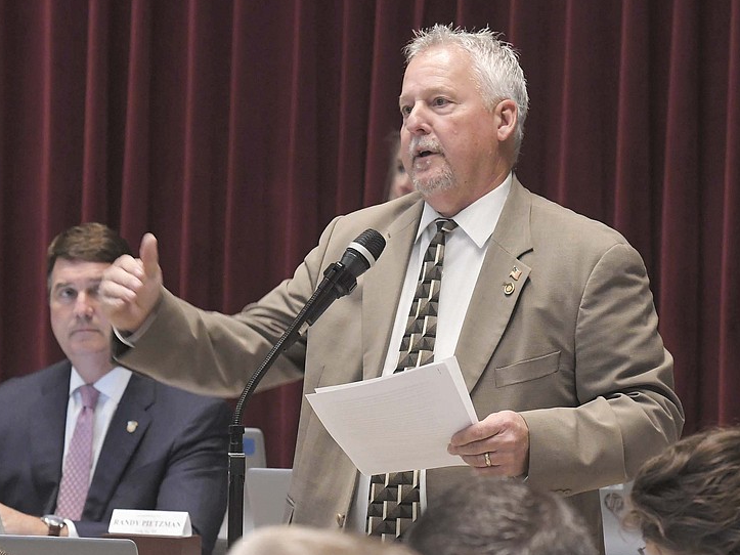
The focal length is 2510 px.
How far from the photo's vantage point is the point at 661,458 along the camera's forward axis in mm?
3065

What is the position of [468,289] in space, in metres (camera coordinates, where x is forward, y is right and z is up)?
(4.76, 0.19, -0.02)

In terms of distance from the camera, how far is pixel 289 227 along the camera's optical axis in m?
8.75

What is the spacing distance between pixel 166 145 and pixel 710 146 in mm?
2035

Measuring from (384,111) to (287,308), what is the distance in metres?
3.67

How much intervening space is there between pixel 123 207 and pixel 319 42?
909 mm

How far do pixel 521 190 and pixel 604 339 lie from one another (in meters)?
0.62

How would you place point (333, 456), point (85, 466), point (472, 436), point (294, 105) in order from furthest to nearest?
point (294, 105) → point (85, 466) → point (333, 456) → point (472, 436)

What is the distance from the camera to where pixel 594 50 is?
828cm

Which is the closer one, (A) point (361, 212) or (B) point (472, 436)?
(B) point (472, 436)

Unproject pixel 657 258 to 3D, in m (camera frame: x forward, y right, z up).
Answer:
(8.28, 0.95, 0.06)

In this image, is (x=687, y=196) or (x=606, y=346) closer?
(x=606, y=346)

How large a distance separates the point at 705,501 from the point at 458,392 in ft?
3.01

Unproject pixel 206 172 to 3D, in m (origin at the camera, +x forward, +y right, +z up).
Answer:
(8.90, -0.58, 0.37)

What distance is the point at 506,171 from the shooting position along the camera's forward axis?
199 inches

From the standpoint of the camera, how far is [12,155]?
9163mm

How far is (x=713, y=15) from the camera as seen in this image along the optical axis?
26.7ft

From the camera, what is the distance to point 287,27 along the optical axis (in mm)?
8837

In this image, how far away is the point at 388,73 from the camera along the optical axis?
857 cm

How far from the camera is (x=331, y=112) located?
28.9 ft

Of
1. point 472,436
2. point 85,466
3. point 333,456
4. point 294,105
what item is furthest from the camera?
point 294,105

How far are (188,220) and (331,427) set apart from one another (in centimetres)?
477

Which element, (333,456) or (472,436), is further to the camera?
(333,456)
